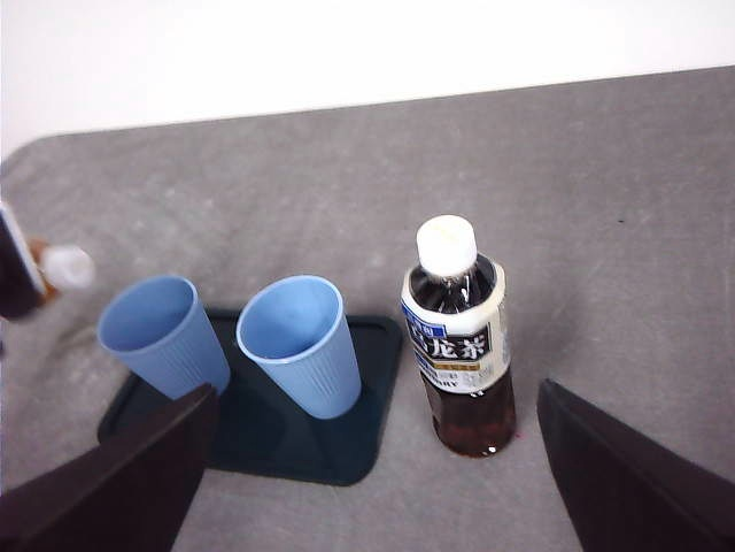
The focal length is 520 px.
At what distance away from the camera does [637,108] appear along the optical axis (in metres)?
0.643

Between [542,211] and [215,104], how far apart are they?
1.874ft

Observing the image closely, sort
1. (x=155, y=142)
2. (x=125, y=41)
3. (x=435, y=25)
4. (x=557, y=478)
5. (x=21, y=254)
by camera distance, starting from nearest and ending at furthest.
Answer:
(x=557, y=478) → (x=21, y=254) → (x=435, y=25) → (x=125, y=41) → (x=155, y=142)

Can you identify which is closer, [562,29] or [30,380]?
[30,380]

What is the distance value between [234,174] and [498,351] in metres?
0.546

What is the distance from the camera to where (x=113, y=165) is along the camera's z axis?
2.724 ft

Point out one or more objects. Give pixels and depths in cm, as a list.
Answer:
- dark bottle (459,338): 28.6 cm

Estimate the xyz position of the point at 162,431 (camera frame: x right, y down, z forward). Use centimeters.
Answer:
(-4.0, 2.9, 9.6)

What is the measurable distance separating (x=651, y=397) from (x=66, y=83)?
3.174 ft

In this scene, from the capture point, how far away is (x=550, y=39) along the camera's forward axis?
681 millimetres

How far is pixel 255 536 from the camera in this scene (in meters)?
0.390

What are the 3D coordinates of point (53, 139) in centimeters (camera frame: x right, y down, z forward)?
(-58.8, -24.4, 94.6)

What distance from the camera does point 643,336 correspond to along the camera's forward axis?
0.434 m

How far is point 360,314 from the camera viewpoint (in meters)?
0.515

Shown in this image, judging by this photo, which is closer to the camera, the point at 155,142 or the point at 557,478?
the point at 557,478

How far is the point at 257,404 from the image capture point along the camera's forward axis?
464 mm

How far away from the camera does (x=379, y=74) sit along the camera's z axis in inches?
30.02

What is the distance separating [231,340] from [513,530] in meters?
0.314
